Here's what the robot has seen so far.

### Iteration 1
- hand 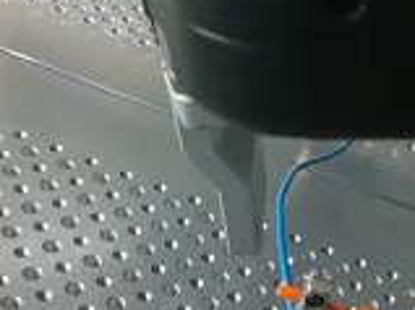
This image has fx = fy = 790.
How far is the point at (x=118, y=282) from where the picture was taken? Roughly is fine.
The point at (x=118, y=282) sits about 39 centimetres away.

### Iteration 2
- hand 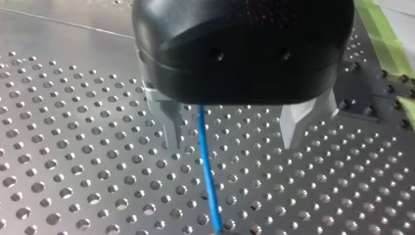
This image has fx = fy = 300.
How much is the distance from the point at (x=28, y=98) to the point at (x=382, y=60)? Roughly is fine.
roughly 43 centimetres
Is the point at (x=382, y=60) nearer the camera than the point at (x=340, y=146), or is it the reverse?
The point at (x=340, y=146) is closest.
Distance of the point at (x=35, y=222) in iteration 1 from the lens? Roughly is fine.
Its depth is about 41 centimetres.

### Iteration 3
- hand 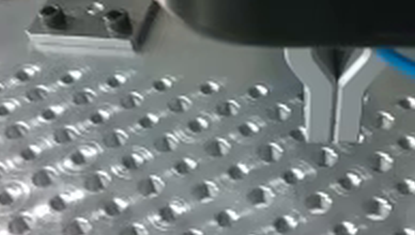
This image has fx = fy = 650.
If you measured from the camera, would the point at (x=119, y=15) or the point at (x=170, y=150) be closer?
The point at (x=170, y=150) is the nearer one.

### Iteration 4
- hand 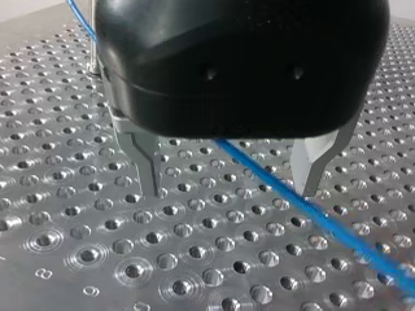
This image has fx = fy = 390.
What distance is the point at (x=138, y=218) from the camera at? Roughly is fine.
It's roughly 18 centimetres from the lens.
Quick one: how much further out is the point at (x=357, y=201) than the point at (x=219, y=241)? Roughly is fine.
The point at (x=357, y=201) is farther by 4 centimetres.
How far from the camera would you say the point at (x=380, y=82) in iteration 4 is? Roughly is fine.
38 centimetres or so.
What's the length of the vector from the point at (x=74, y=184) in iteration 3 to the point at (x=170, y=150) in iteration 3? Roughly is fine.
I'd say 4 centimetres.
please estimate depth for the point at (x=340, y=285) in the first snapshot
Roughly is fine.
That's 42 centimetres.
